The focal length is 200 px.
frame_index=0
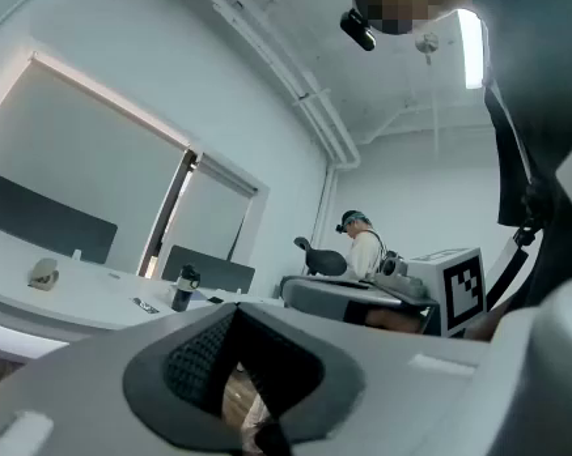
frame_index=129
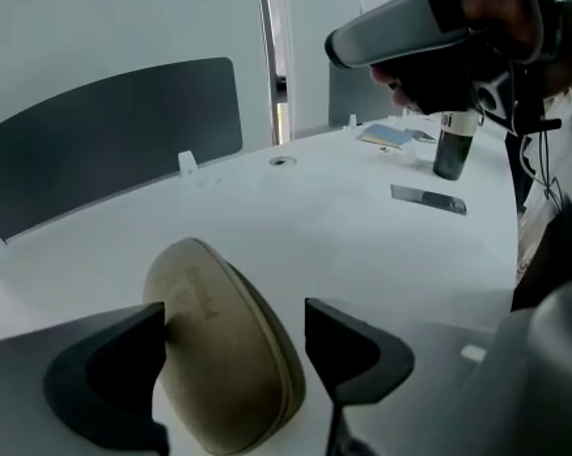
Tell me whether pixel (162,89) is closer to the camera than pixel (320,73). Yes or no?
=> Yes.
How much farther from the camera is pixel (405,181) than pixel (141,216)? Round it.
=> By about 0.1 m.
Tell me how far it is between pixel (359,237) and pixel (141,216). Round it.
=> The distance is about 0.4 m.
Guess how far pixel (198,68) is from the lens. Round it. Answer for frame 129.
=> Close to 0.3 m.
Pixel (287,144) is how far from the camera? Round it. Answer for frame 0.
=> Estimated at 2.1 m.
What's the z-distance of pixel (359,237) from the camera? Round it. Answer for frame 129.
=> Estimated at 0.3 m.
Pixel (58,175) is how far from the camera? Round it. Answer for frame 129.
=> Somewhere near 0.2 m.
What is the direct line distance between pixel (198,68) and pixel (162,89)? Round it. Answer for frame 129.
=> Around 0.1 m, point to point.
